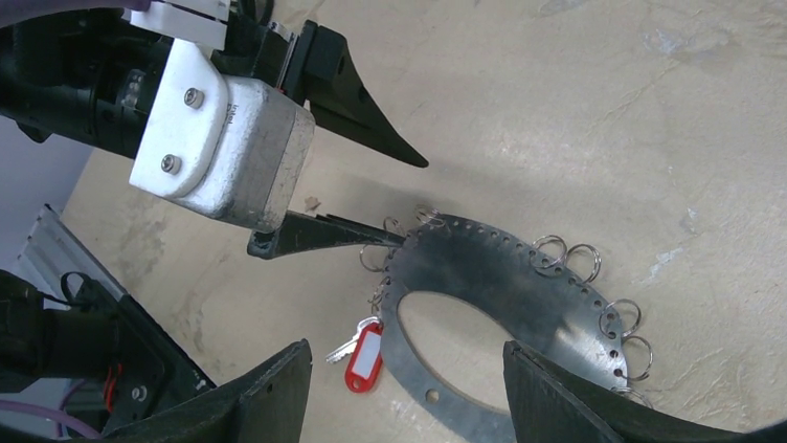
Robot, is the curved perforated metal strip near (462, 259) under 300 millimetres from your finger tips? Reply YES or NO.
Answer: YES
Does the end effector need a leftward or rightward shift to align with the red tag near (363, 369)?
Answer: That's left.
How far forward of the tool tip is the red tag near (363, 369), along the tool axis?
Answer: The red tag near (363, 369): 95 millimetres.
